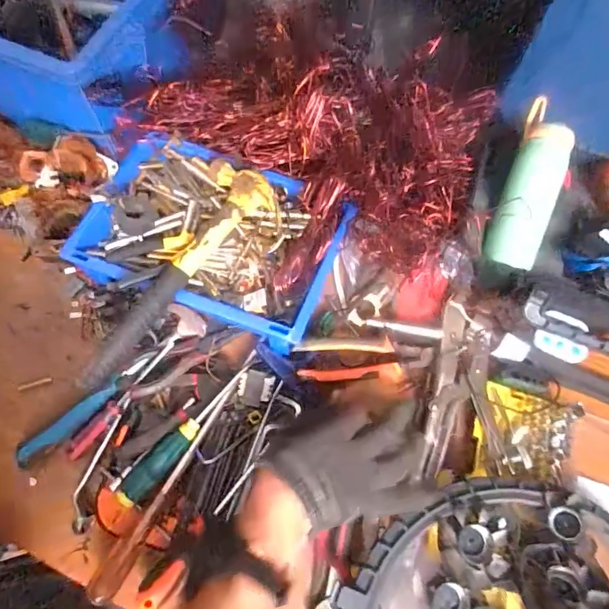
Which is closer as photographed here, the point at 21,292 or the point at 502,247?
the point at 502,247

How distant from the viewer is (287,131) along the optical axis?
1.911 ft

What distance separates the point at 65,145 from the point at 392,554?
0.649m

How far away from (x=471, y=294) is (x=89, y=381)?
50.2 centimetres

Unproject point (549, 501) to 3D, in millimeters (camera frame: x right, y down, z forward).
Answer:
(260, 209, 487)

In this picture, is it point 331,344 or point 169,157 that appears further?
point 169,157

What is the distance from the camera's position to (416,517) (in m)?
0.486

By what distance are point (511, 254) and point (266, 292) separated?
321mm

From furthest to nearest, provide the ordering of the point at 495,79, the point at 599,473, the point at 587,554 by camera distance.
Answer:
the point at 495,79
the point at 599,473
the point at 587,554

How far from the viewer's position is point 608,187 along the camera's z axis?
2.070 ft

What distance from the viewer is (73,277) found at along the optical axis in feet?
2.100

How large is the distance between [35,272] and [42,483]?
0.958 feet

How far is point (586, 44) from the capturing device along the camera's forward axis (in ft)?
1.868

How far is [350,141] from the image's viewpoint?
57.2cm

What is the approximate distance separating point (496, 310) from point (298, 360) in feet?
0.864

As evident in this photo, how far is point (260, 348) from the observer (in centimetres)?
56.3

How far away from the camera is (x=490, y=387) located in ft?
1.881

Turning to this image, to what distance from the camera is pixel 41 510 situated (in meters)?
0.532

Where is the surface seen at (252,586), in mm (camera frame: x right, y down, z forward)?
(-42, 227, 369)

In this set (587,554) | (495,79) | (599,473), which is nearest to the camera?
(587,554)

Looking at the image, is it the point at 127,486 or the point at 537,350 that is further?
the point at 537,350

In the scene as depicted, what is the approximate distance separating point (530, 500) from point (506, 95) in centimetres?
52.5

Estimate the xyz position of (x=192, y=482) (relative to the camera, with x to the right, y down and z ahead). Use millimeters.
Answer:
(-130, 206, 532)
